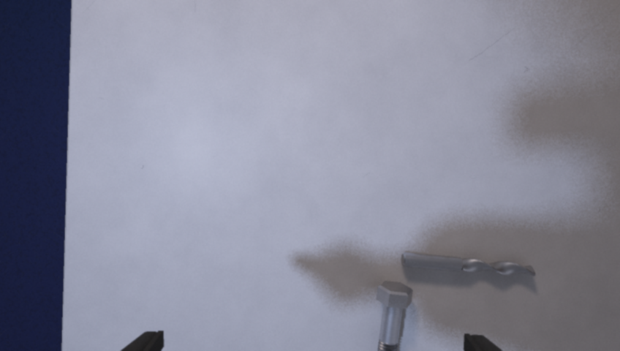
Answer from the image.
Tell me how far into the scene the bolt at (392, 312) sits, measured from the camera. -> 23.5 centimeters
I need to know if pixel (257, 157) is closer than 35 centimeters to the camera. -> yes
From the camera, how far is pixel (343, 102)? -> 23.6 centimeters
between pixel (234, 38) and pixel (20, 286) which is further from camera -> pixel (20, 286)
depth from camera for pixel (205, 77) -> 23.5 centimeters
Please estimate how far pixel (343, 102) lies from the bolt at (392, 312). -> 12.9 centimeters
Between pixel (257, 157) and pixel (20, 286), what's the distance? -> 131.9 centimeters
Compute the depth of pixel (615, 172) in camera coordinates. -> 24.0 centimeters
